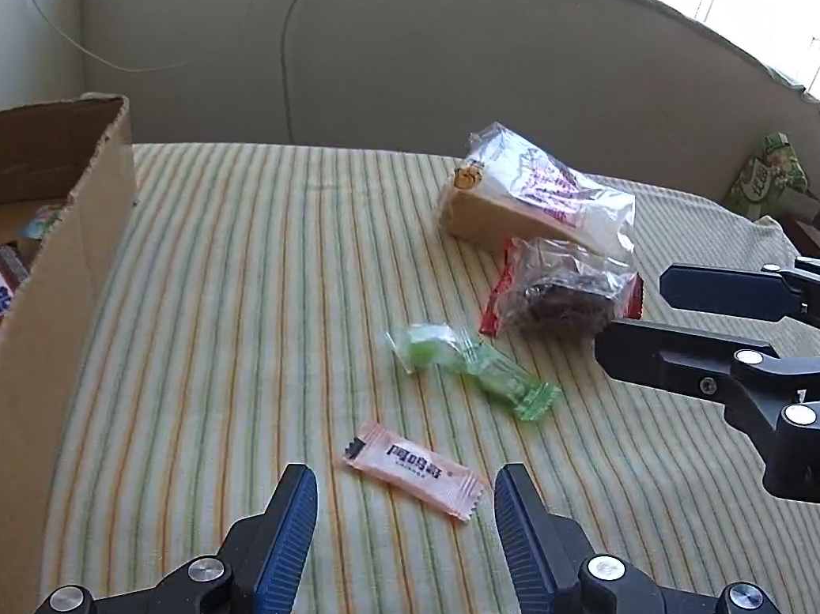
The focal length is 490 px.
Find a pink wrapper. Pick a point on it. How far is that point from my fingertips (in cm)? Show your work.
Where the fingertips would meet: at (405, 478), depth: about 13.1 cm
Pink wrapper: at (417, 472), depth: about 17.0 cm
Ahead = object depth - fingertip depth = 17.0 - 13.1 = 3.9 cm
Right of the fingertips: about 0.4 cm
Down from the fingertips: about 0.8 cm
Total distance = sqrt(ahead^2 + right^2 + down^2) = sqrt(3.9^2 + 0.4^2 + 0.8^2) = 4.0 cm
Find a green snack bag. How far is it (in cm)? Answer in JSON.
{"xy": [770, 178], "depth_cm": 71.9}
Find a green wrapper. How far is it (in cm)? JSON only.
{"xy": [509, 382], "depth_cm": 20.5}
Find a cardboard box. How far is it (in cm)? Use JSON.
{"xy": [18, 330], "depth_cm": 10.6}
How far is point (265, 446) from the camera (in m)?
0.166
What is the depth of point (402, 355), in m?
0.197
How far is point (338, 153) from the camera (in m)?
0.316
